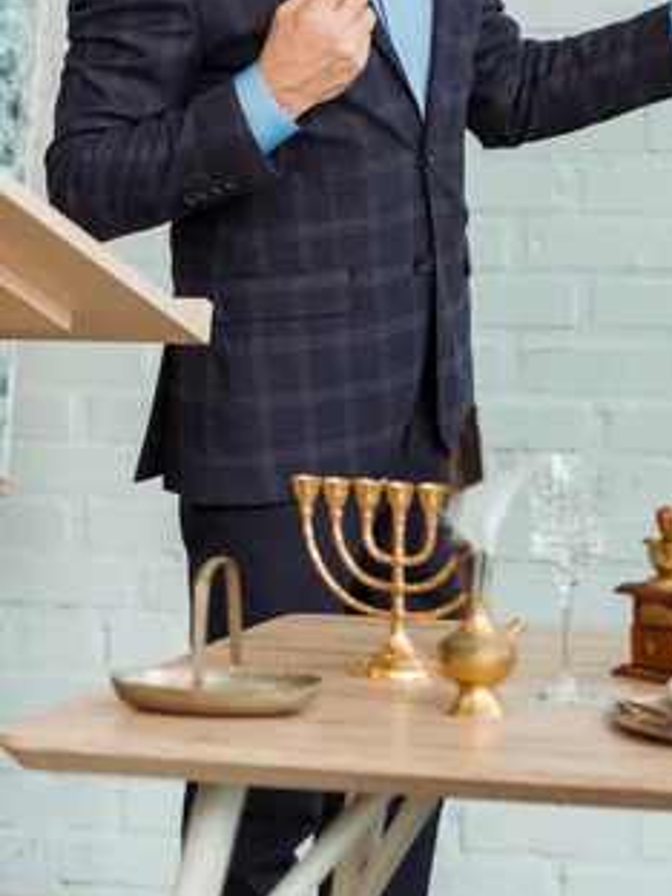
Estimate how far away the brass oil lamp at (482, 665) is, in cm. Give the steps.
Opposite edges: (475, 600), (475, 717)
True size ≈ 8.6 cm
Apparent size = 717 − 600 = 117 px
Focal length ≈ 3880 px
Distance = focal length × true size / apparent size = 3880 × 8.6 / 117 = 285.2 cm
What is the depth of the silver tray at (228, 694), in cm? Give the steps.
Opposite edges: (111, 683), (317, 694)
True size ≈ 15.2 cm
Apparent size = √((317 − 111)² + (694 − 683)²) = 206 px
Distance = focal length × true size / apparent size = 3880 × 15.2 / 206 = 286.3 cm
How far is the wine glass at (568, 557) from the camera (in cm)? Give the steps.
Opposite edges: (567, 453), (560, 706)
True size ≈ 19.3 cm
Apparent size = √((567 − 560)² + (706 − 453)²) = 253 px
Distance = focal length × true size / apparent size = 3880 × 19.3 / 253 = 296.0 cm
